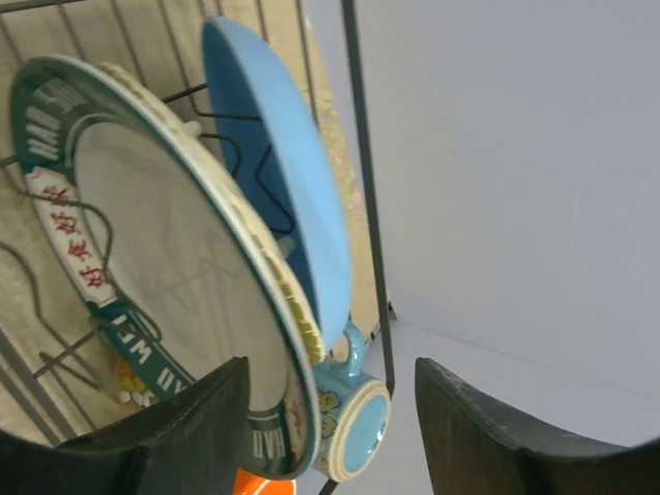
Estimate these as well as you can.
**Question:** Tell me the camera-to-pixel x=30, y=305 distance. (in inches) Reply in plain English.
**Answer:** It's roughly 10.3 in from the lens.

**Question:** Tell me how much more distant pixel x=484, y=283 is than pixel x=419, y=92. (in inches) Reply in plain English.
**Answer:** It's 5.5 in deeper.

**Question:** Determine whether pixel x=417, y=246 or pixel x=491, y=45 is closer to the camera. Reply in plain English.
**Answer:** It's pixel x=491, y=45.

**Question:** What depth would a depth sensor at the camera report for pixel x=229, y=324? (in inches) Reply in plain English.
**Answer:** Pixel x=229, y=324 sits about 7.9 in away.

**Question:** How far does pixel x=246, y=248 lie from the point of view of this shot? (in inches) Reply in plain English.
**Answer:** That's 5.4 in.

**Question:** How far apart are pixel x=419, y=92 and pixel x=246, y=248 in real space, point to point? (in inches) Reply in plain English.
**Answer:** approx 13.1 in

